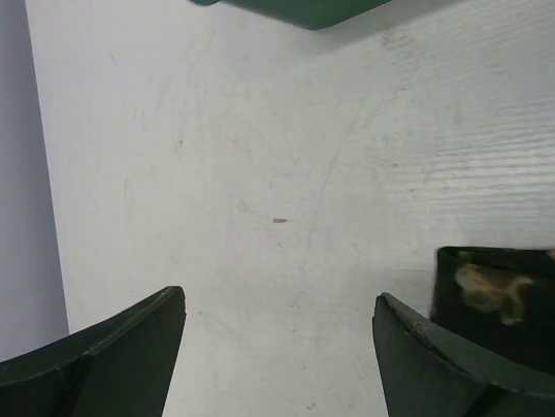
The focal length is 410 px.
* **the dark green tray at pixel (x=330, y=15) lateral side:** right
* **gripper advance to level with the dark green tray at pixel (x=330, y=15):** 15.8 cm
